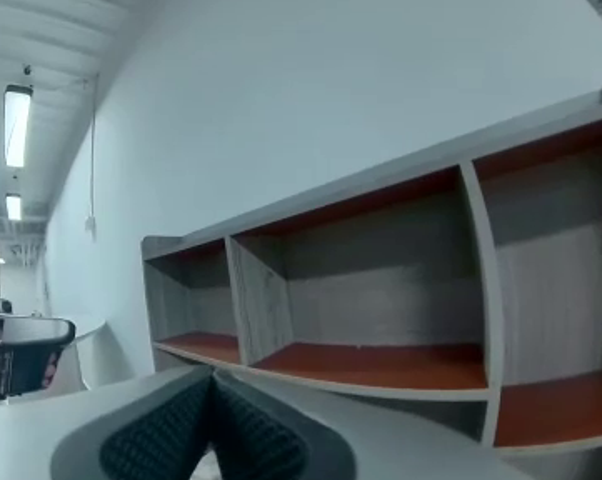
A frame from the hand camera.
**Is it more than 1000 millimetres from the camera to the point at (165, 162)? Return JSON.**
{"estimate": false}

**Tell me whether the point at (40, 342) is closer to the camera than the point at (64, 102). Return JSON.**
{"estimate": true}

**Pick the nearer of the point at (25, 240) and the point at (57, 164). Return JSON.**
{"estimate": "point at (57, 164)"}

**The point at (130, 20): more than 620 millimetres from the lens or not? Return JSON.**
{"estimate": true}

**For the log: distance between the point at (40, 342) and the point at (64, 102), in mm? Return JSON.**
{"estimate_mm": 2314}

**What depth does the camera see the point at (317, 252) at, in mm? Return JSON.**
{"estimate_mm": 430}

